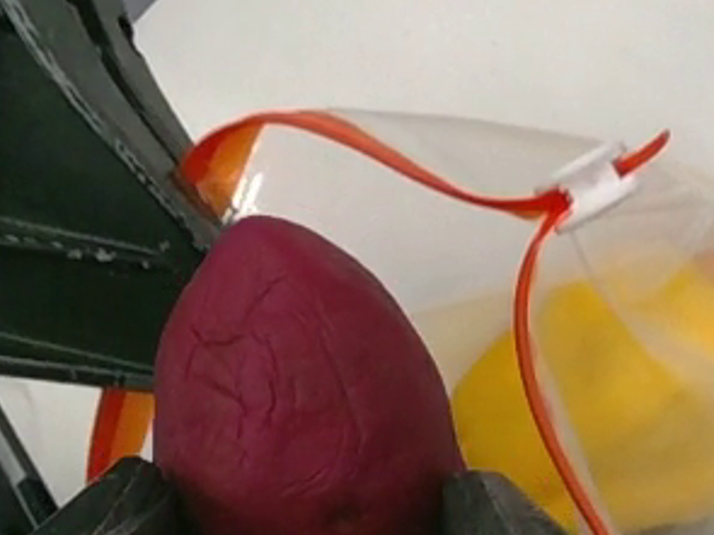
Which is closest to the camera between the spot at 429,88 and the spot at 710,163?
The spot at 710,163
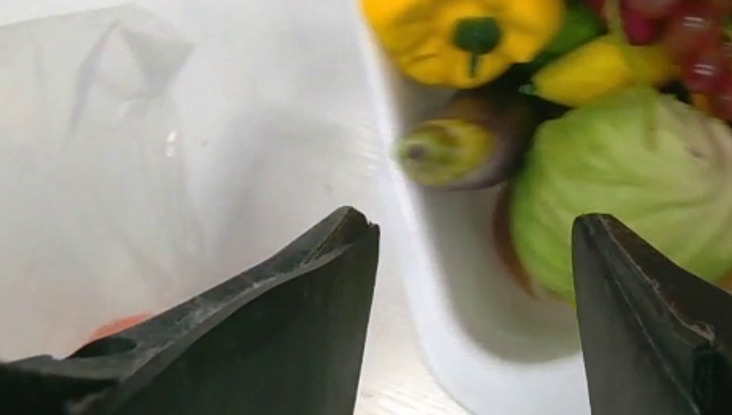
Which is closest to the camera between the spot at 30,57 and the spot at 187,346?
The spot at 187,346
